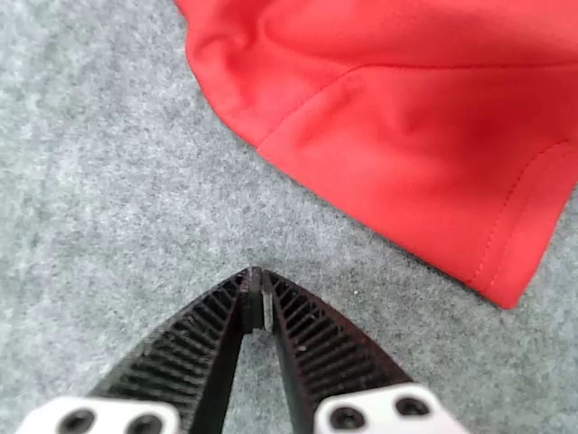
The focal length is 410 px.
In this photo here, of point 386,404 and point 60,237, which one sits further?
point 60,237

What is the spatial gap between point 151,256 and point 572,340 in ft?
0.457

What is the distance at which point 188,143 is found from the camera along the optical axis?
13.6 cm

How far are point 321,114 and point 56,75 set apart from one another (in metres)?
0.088

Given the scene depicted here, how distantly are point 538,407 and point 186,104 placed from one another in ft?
0.496

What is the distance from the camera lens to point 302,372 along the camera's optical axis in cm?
8.4

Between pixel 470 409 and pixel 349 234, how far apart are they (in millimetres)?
68

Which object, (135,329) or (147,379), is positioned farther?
(135,329)

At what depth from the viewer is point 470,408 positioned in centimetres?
13.2

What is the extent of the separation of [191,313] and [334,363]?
37mm

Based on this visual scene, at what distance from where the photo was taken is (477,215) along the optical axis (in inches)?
5.14

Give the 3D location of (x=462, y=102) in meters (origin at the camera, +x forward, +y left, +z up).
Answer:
(0.131, -0.059, 0.034)

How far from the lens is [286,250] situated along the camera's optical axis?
0.133 metres

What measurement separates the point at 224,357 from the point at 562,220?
118 mm

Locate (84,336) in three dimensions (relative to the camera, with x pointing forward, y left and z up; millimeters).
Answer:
(130, 61, -40)

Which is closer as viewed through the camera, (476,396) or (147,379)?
(147,379)

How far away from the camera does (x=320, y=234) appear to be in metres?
0.134

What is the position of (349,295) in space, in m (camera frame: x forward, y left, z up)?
(0.133, -0.023, -0.027)

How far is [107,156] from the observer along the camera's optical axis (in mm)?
134

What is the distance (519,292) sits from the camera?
12.9 centimetres

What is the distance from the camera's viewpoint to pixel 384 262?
0.441 ft
